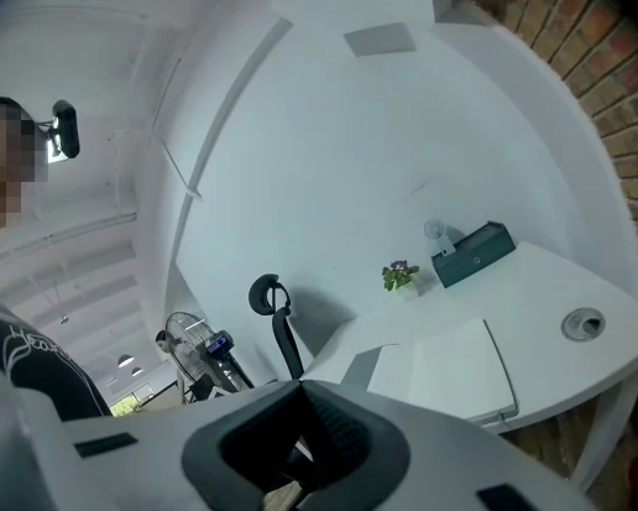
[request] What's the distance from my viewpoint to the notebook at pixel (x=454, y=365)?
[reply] approximately 9.3 inches
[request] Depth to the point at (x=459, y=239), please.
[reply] approximately 22.4 inches
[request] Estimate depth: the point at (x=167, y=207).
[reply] approximately 54.7 inches
